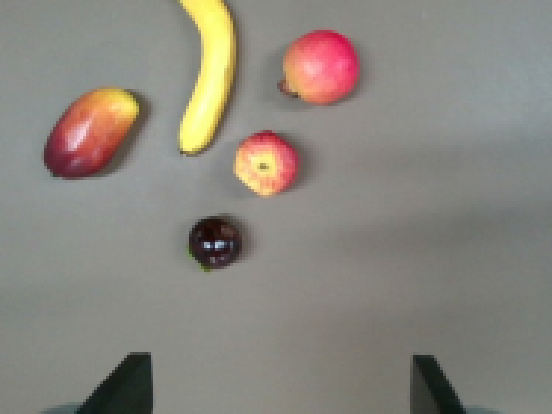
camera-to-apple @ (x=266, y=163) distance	46.0 centimetres.
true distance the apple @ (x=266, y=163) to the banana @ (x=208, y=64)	12.4 centimetres.
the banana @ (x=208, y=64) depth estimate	47.6 centimetres.
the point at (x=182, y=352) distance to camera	56.3 centimetres.
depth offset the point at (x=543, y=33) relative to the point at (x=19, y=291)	-8.8 centimetres.
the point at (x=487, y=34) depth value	48.4 centimetres.
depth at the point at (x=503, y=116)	49.4 centimetres.
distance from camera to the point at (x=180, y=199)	53.7 centimetres.
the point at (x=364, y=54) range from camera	49.7 centimetres.
